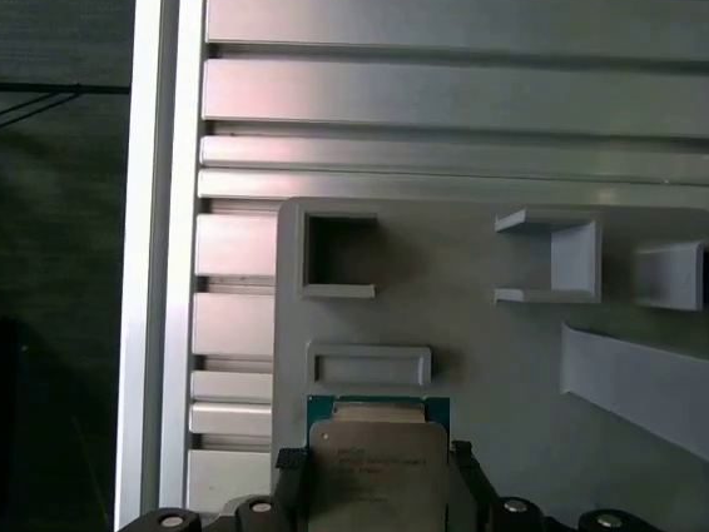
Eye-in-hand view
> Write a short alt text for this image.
A robot's wrist camera looks down at a black gripper holding a computer chip over a grey fixture on ridged metal.
> Pixel 164,34 and the cpu @ 377,476: which is further from the camera?
pixel 164,34
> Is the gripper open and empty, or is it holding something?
The gripper is closed around a metal-topped chip.
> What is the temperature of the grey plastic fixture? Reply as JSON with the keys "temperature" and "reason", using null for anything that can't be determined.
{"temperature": null, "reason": "The photo does not show how warm or cold the fixture is."}
